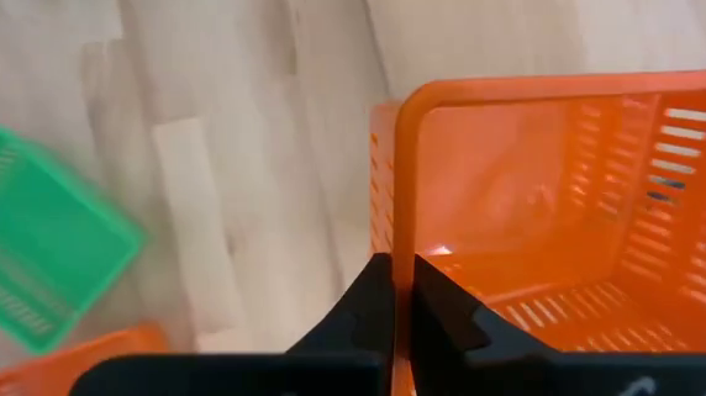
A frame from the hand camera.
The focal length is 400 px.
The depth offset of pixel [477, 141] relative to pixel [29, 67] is -14 centimetres.
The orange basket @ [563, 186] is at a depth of 22 centimetres.
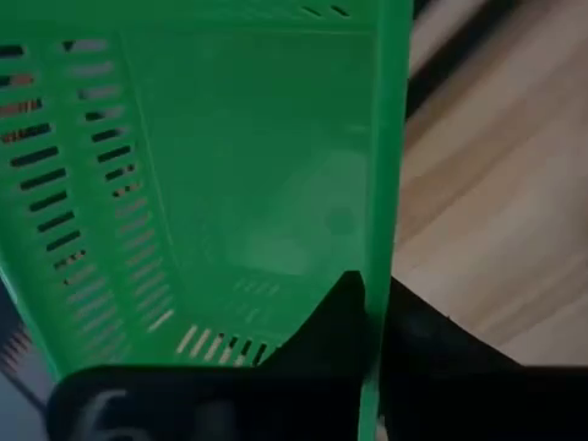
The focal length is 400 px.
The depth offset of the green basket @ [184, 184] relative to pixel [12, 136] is 5 centimetres.
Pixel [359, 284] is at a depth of 9 centimetres.
